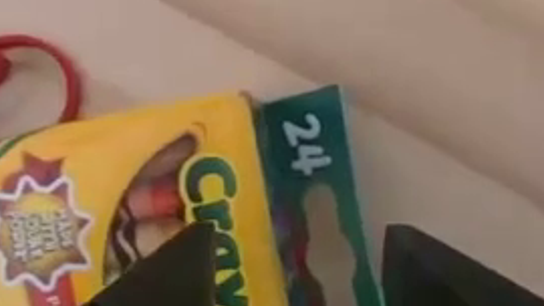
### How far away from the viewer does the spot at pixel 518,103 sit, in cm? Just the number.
14.0

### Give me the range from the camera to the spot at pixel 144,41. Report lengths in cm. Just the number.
15.2

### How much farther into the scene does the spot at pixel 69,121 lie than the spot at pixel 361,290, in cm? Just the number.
2.2

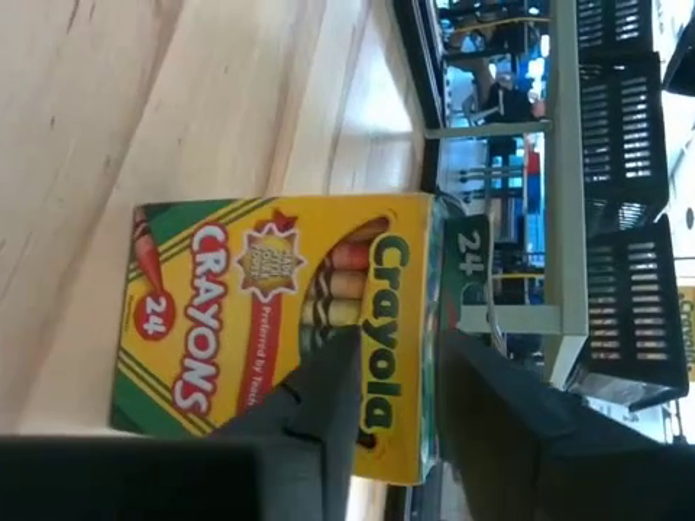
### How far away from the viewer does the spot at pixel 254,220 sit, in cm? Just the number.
13.7

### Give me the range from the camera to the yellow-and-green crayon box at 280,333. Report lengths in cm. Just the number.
12.7

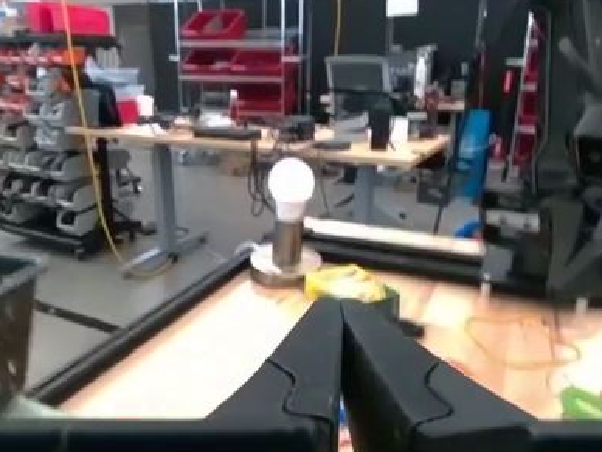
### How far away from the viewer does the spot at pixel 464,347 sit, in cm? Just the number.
51.2

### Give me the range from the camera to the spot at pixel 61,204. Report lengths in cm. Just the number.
277.5

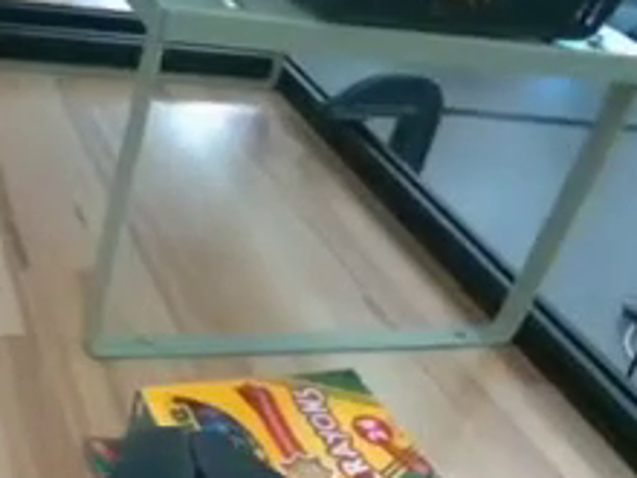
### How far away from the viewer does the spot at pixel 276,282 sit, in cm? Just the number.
49.3

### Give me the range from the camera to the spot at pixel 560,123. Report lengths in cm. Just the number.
373.6

